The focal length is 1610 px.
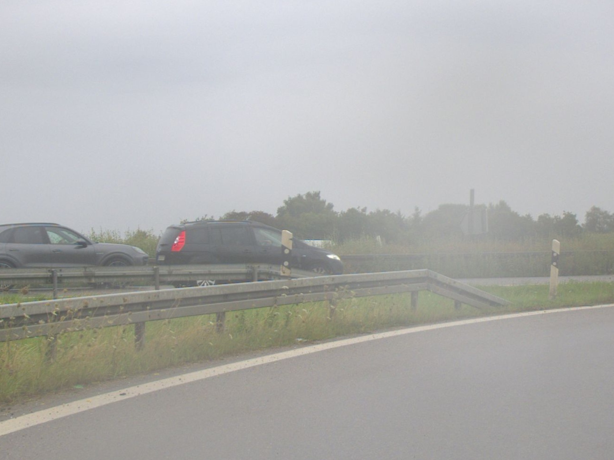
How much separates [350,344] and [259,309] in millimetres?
1131

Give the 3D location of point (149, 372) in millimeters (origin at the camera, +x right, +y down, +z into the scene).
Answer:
(-1470, 1319, 15033)

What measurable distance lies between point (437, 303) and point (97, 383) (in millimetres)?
14096

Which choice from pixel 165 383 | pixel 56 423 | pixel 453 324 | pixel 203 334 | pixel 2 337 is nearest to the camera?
pixel 56 423

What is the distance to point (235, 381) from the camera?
47.5 feet

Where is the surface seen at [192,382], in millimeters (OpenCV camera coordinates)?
(-1022, 1342, 14301)

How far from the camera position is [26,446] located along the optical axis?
10231 millimetres

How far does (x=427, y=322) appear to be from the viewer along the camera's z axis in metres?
22.5

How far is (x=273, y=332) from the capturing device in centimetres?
1916

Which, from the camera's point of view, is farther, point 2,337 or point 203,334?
point 203,334

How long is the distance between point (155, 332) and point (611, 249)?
114 ft

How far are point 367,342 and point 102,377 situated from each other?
5742mm

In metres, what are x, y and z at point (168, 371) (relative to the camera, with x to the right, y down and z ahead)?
(-1.30, 1.32, 15.16)

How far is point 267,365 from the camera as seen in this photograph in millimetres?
15997

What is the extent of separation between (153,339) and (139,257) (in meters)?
19.2

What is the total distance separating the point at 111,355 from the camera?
50.4 feet

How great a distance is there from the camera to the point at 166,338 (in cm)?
1806

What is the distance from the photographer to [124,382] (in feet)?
46.6

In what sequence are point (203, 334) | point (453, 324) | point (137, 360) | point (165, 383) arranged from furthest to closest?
point (453, 324)
point (203, 334)
point (137, 360)
point (165, 383)

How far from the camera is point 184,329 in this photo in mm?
18674

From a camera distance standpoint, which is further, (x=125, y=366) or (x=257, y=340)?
(x=257, y=340)

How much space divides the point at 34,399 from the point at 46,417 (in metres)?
1.04
